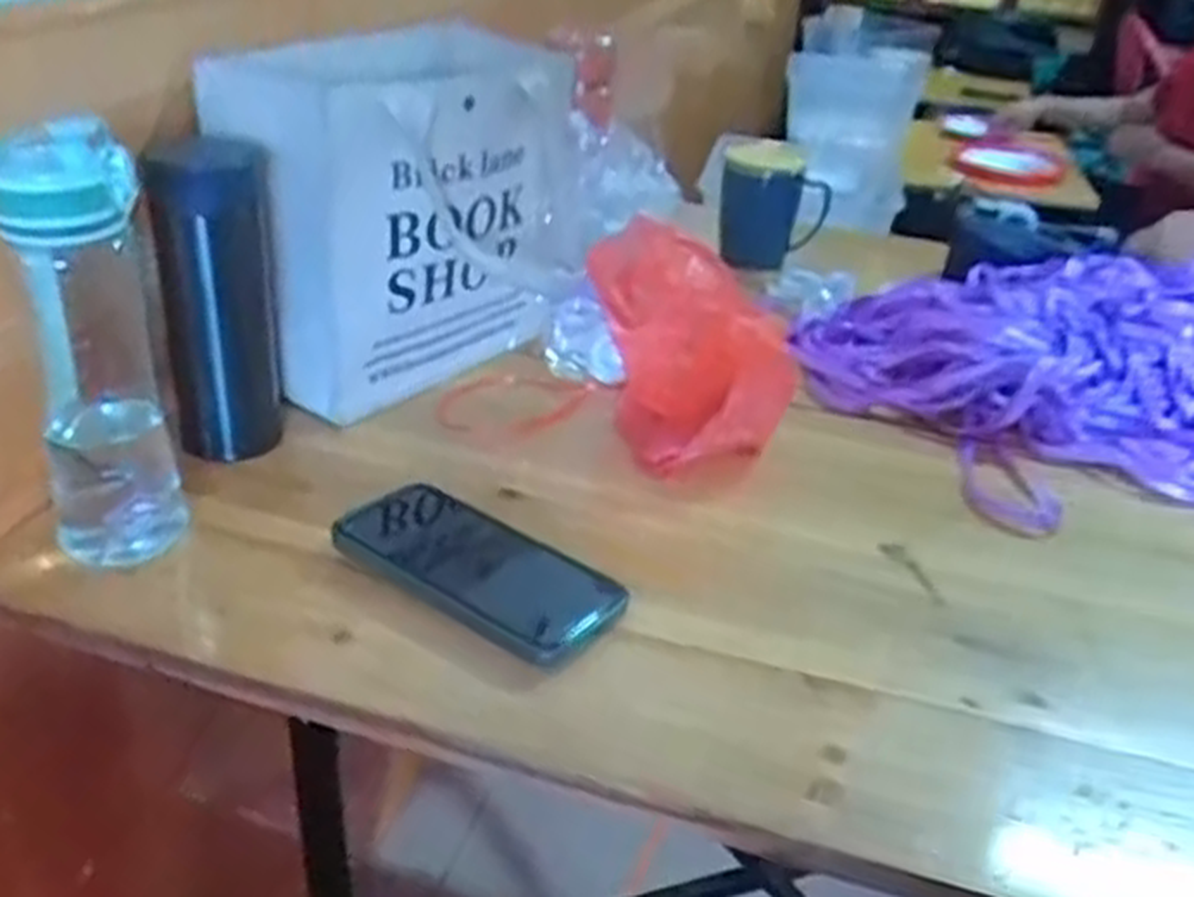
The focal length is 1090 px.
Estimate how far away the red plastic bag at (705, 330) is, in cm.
72.5
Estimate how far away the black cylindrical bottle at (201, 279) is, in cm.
70.0
